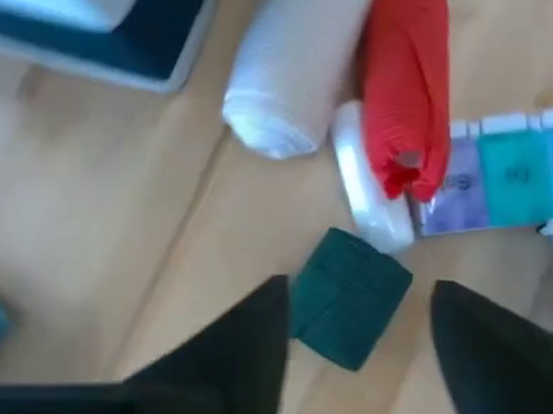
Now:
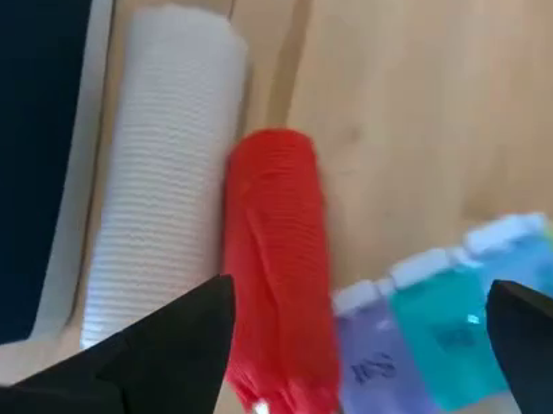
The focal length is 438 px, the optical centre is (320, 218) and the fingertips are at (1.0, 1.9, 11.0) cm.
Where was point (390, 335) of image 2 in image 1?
[472, 162]
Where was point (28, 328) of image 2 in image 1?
[170, 71]
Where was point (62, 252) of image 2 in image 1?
[200, 23]
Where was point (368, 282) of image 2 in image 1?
[464, 122]
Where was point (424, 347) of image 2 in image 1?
[494, 176]
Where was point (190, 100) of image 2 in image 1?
out of view
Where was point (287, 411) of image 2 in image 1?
[398, 186]
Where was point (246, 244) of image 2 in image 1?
[402, 51]
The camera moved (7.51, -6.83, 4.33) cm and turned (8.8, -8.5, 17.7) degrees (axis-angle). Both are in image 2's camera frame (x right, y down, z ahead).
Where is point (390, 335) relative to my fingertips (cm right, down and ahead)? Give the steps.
Same point in image 1: (472, 162)
Lens distortion: small
With the camera's turn undone = (472, 162) rotated by (-8.8, 8.5, -17.7) degrees = (530, 172)
Disparity in y = 172 - 335 = -163 px
Pixels from centre = 172 - 218 = -46 px
Depth = (focal length × move down - pixels from centre × move ahead) / disparity = (438 × (-6.83) - (-46) × 4.33) / (-163) = (-2991.54 - (-199.18)) / (-163) = -2792.36 / (-163) = 17.1 cm
Right of the camera = (x - centre x) × depth / focal length = (390 - 320) × 17.1 / 438 = 2.7 cm
Down from the camera = (y - centre y) × depth / focal length = (335 - 218) × 17.1 / 438 = 4.6 cm
From the fingertips = (right, down, depth) - fingertips = (2.7, 4.6, 17.1) - (1.0, 1.9, 11.0) = (1.7, 2.7, 6.1) cm
Between the fingers? no
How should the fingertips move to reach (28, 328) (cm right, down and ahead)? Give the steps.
Same point in image 1: (170, 71)
Lens distortion: small
With the camera's turn undone = (170, 71) rotated by (-8.8, 8.5, -17.7) degrees = (218, 185)
Disparity in x = 218 - 28 = 190 px
Pixels from centre = 218 - 320 = -102 px
Depth = (focal length × move right - pixels from centre × move ahead) / disparity = (438 × 7.51 - (-102) × 4.33) / 190 = (3289.38 - (-441.66)) / 190 = 3731.04 / 190 = 19.6 cm
Right of the camera ≈ -13.2 cm
Down from the camera ≈ 5.0 cm
From the fingertips = (right, down, depth) - fingertips = (-13.2, 5.0, 19.6) - (1.0, 1.9, 11.0) = (-14.2, 3.1, 8.6) cm
Between the fingers? no
